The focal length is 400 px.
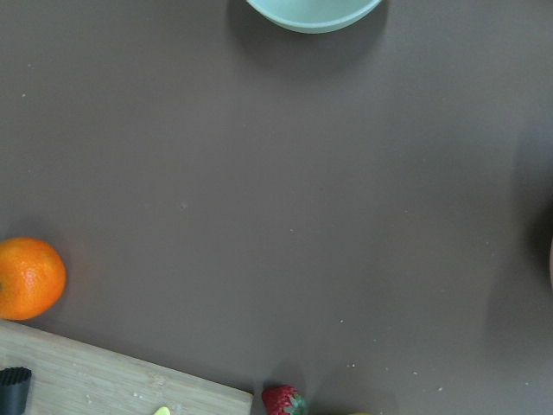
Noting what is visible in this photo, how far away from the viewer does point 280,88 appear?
346mm

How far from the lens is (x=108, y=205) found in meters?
0.377

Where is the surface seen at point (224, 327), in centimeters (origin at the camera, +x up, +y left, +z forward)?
(-11.0, 4.9, 36.4)

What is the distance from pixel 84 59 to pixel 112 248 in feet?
0.590

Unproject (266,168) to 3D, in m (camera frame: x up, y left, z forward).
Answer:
(0.033, 0.010, 0.351)

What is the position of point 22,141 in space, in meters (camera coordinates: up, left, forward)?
(0.063, 0.249, 0.388)

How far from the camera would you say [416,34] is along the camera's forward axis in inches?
12.87

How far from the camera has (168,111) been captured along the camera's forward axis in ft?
1.192

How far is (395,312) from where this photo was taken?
1.114 feet

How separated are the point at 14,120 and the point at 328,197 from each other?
0.314 m

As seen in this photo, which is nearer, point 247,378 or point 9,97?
point 247,378

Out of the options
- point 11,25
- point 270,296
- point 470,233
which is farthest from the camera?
point 11,25

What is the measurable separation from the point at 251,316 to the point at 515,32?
1.055 feet

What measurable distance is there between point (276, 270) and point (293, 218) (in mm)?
49

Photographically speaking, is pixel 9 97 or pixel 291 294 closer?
pixel 291 294

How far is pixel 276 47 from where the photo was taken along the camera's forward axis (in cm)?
34.5

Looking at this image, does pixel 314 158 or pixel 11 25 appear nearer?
pixel 314 158

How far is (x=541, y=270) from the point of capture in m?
0.319

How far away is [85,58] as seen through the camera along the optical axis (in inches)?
14.72

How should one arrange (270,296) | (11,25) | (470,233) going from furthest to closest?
(11,25) > (270,296) > (470,233)

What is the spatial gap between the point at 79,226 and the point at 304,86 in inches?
9.82

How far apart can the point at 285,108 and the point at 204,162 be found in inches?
3.43

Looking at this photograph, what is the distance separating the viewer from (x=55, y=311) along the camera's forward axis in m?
0.390
